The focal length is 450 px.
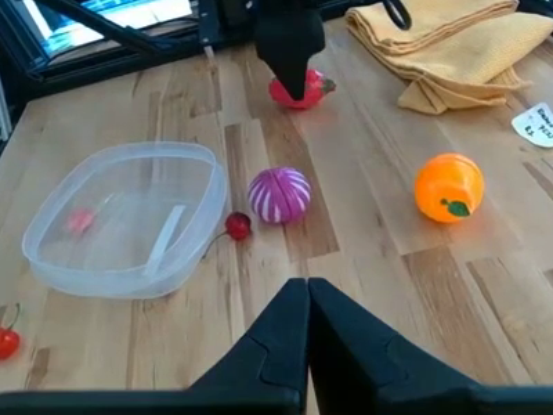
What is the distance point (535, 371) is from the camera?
28.1cm

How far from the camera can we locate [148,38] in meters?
0.70

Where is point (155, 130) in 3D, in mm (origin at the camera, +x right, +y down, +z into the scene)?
(-154, -97, 573)

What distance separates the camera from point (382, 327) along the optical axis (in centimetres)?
7.9

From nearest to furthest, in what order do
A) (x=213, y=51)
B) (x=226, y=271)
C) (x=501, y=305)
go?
(x=501, y=305)
(x=226, y=271)
(x=213, y=51)

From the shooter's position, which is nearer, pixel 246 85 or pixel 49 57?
pixel 246 85

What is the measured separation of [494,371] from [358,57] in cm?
44.7

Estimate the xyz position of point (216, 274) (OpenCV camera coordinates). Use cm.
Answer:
(-5.2, 5.8, 38.5)

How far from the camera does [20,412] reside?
0.04 metres

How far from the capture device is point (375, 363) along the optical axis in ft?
0.21

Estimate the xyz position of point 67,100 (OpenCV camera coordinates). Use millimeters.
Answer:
(-321, -164, 686)

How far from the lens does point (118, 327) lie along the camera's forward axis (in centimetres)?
36.4

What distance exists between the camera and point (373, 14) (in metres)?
0.64

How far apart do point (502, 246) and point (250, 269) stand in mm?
201

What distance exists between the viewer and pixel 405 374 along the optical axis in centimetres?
6.2

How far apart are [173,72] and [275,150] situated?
282 mm

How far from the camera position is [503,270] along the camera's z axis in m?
0.34

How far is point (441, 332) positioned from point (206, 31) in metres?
0.58

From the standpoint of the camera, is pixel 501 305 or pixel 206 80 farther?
pixel 206 80

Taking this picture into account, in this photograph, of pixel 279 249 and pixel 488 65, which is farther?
pixel 488 65

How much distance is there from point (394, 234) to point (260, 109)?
26.0 cm

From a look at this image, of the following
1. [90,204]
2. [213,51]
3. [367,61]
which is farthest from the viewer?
[213,51]

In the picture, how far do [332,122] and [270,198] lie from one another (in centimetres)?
15.9
